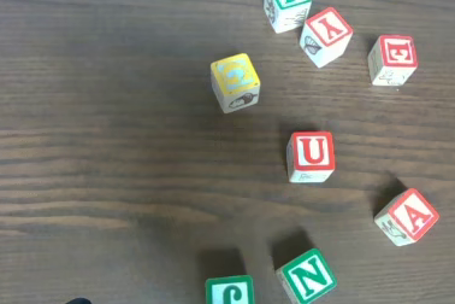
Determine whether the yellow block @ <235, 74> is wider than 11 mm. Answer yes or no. yes
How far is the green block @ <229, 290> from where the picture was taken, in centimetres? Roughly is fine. 25 cm
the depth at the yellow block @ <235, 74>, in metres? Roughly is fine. 0.30 m
